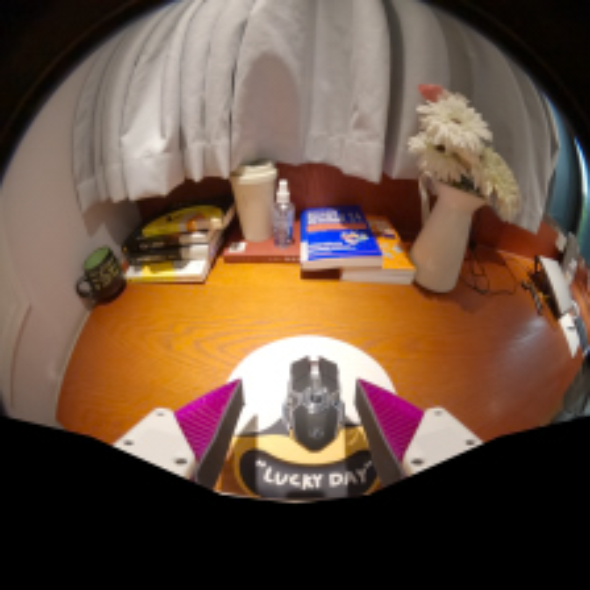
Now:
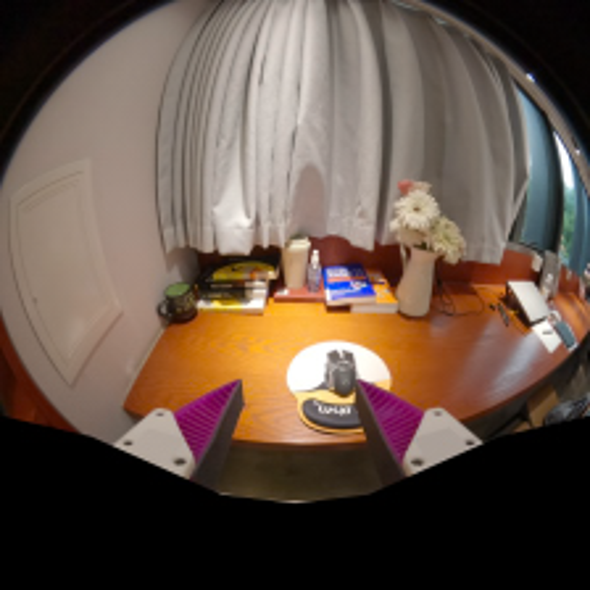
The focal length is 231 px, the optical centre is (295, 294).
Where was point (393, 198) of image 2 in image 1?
[413, 108]
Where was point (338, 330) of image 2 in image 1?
[320, 311]
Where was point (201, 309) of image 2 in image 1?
[130, 280]
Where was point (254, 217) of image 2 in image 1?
[172, 135]
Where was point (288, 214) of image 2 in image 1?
[233, 126]
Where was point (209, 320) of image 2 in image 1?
[137, 295]
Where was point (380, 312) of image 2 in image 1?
[387, 282]
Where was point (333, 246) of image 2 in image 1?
[315, 178]
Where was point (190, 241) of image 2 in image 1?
[109, 189]
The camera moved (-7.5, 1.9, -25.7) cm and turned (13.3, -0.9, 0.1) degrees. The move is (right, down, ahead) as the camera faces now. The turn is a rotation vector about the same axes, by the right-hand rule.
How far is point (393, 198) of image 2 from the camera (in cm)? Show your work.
Same point in image 1: (413, 108)
Lens distortion: too large to triangulate
Estimated depth ≈ 59.1 cm
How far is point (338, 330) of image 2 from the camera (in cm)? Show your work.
Same point in image 1: (320, 311)
Lens distortion: small
With the camera's turn undone = (320, 311) rotated by (-13.3, 0.9, -0.1) degrees = (325, 367)
Parallax in y = 367 − 330 = 37 px
Pixels from centre = 367 − 294 = 73 px
Depth = (focal length × move down − pixels from centre × move ahead) / parallax = (231 × 1.9 − 73 × (-25.7)) / 37 = (438.9 − (-1876.1)) / 37 = 2315 / 37 = 62.6 cm
